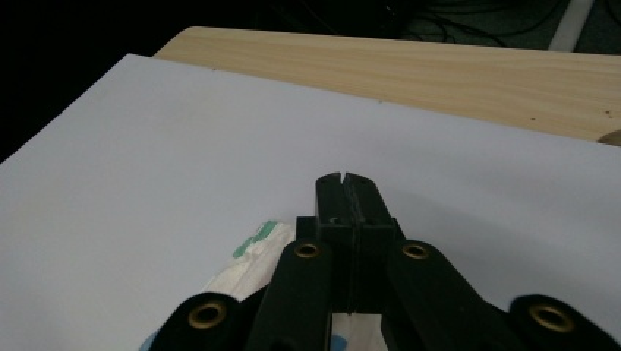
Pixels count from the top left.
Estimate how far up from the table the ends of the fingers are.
0.068 m.

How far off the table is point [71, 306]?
0.000 m.

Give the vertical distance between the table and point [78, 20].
0.045 m.

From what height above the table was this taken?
0.159 m.

